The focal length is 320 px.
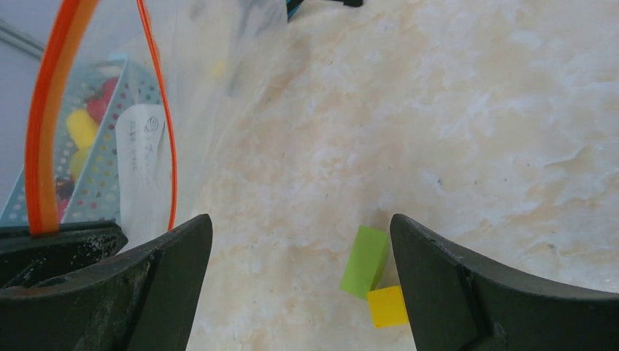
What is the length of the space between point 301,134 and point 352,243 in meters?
0.13

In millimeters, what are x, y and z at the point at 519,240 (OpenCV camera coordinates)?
(144, 43, 215)

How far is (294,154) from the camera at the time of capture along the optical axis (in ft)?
1.10

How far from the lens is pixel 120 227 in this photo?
179mm

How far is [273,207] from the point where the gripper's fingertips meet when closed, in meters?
0.18

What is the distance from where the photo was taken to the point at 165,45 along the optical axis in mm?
557

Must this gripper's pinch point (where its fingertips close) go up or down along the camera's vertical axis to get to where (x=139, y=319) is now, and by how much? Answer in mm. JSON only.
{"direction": "down", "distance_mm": 17}

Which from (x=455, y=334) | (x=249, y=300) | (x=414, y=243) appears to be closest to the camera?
(x=455, y=334)

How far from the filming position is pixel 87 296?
0.209 feet

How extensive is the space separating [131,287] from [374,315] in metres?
0.19

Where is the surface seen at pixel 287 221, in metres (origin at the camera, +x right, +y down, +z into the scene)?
(-0.023, 0.044, 0.316)

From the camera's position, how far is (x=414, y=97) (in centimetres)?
28.6

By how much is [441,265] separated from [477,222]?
6.36 inches

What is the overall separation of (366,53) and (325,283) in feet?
0.76

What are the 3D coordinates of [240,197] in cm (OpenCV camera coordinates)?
(-7.8, 2.2, 35.7)

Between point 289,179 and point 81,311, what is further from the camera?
point 289,179

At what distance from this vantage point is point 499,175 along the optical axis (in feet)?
0.77

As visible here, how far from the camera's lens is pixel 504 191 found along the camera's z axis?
0.23 meters

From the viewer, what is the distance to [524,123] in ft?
0.77

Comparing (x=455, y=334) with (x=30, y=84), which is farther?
(x=30, y=84)

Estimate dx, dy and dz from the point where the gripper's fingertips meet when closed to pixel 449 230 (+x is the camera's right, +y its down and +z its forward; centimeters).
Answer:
(11.0, 2.0, 9.1)

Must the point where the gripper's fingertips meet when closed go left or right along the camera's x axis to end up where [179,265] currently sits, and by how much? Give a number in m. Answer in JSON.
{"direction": "left", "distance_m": 0.041}

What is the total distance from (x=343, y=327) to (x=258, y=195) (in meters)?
0.16

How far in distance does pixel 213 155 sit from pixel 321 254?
0.20m

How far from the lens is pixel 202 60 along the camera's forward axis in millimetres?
481

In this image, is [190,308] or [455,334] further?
[190,308]

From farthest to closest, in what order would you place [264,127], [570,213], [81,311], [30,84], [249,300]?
[30,84] > [264,127] > [249,300] > [570,213] > [81,311]
